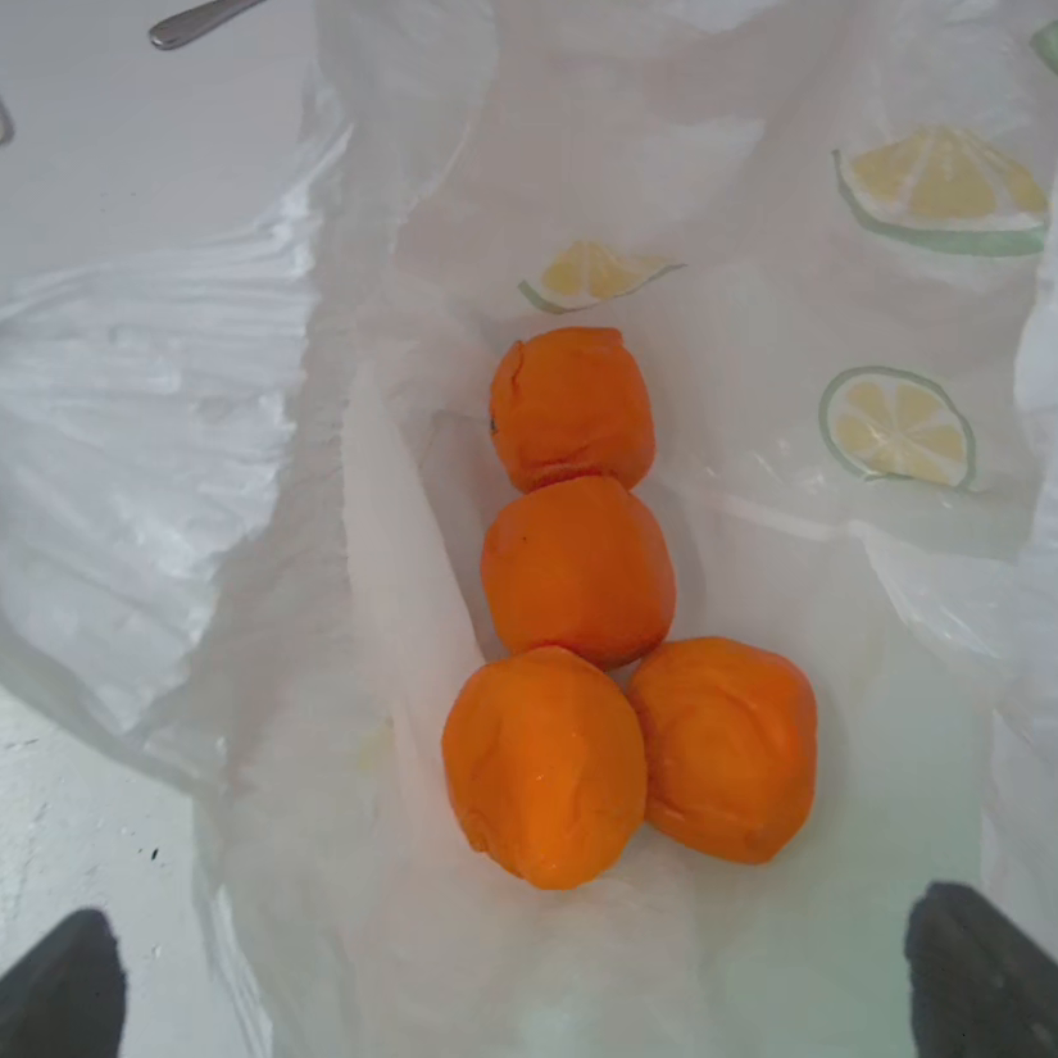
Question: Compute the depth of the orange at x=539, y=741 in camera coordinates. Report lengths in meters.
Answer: The camera is separated from the orange at x=539, y=741 by 0.276 m.

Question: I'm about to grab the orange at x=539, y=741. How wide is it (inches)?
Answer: A gripper closing on the orange at x=539, y=741 needs an opening of about 2.6 in.

